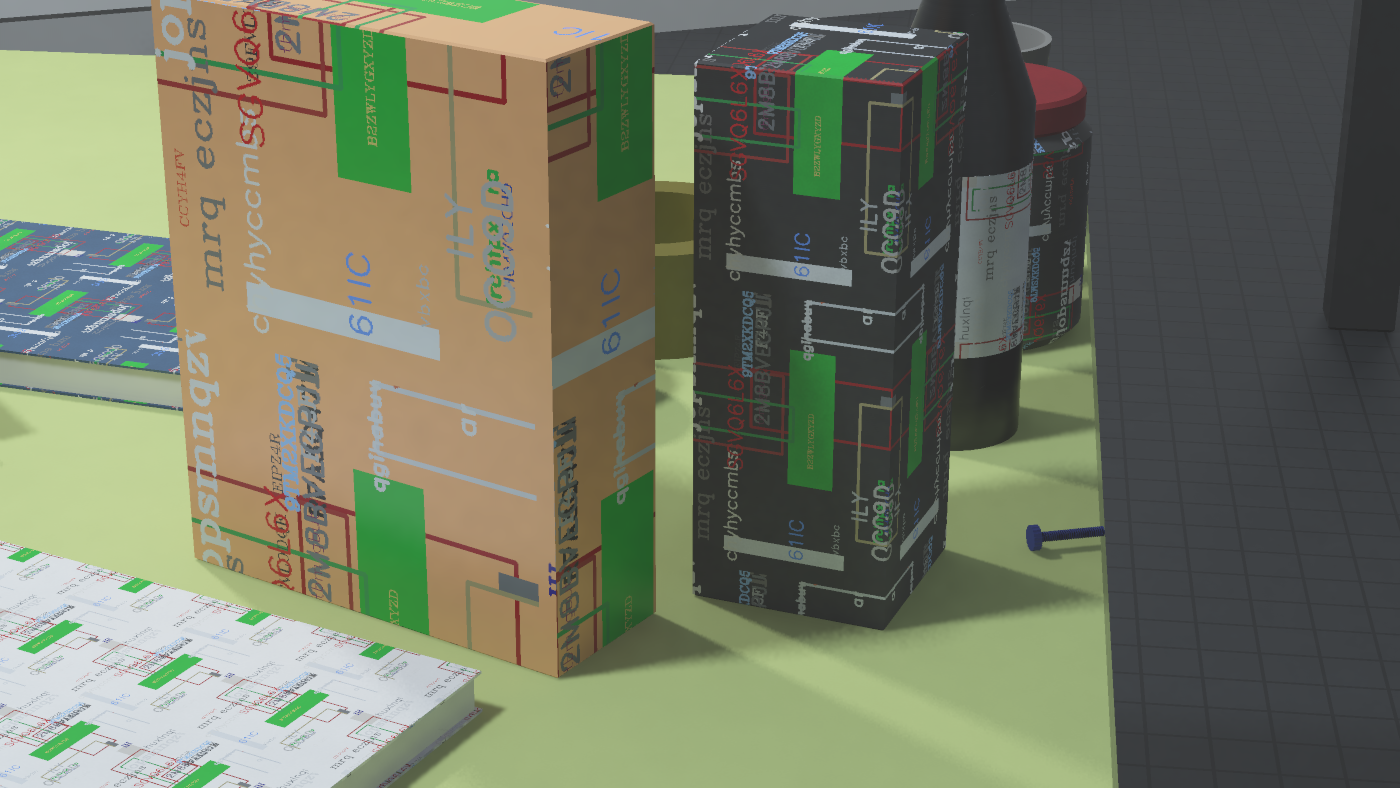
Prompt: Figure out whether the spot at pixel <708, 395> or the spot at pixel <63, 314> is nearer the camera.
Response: It's the spot at pixel <708, 395>.

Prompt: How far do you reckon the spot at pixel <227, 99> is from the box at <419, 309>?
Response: About 9.8 cm apart.

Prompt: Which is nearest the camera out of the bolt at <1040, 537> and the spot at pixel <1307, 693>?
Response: The bolt at <1040, 537> is nearer.

